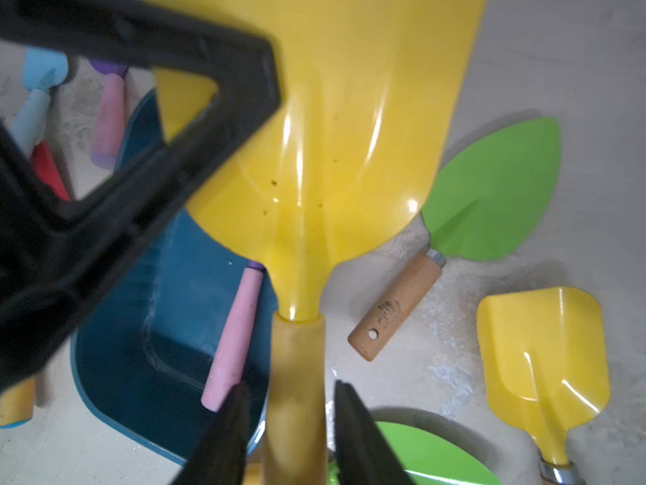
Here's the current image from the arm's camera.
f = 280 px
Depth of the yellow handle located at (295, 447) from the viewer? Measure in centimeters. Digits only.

7.7

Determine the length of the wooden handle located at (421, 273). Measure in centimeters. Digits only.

8.2

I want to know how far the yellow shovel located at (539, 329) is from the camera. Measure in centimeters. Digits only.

18.2

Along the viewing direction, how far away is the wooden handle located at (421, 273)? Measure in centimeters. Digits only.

19.9

